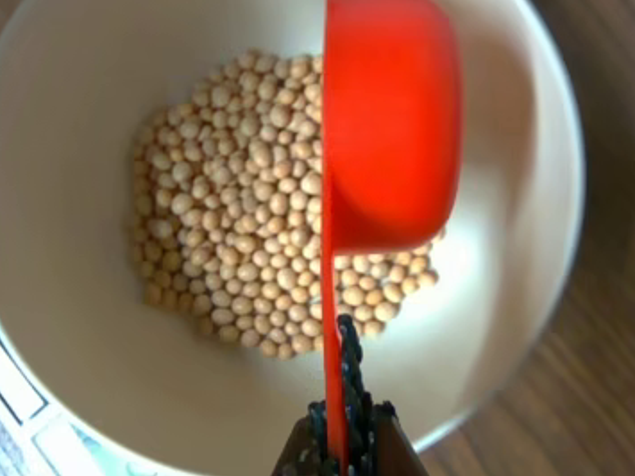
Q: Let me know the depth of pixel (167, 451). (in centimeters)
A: roughly 15.2 cm
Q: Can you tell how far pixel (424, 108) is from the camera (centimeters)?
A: roughly 11.2 cm
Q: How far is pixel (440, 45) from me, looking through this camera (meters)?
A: roughly 0.116 m
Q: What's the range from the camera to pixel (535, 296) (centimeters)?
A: roughly 15.2 cm
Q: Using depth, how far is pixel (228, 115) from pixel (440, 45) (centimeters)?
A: roughly 11.8 cm
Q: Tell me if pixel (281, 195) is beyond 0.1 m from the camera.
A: yes
